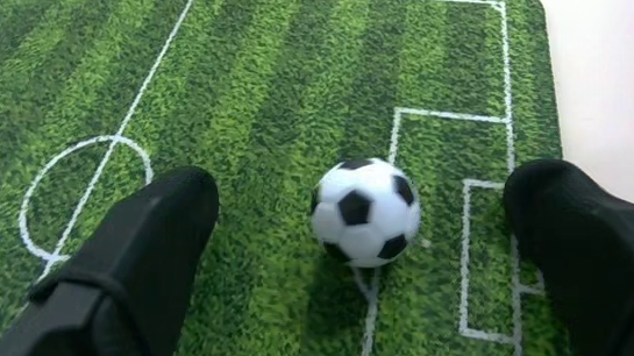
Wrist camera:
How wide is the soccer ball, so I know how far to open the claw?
2.1cm
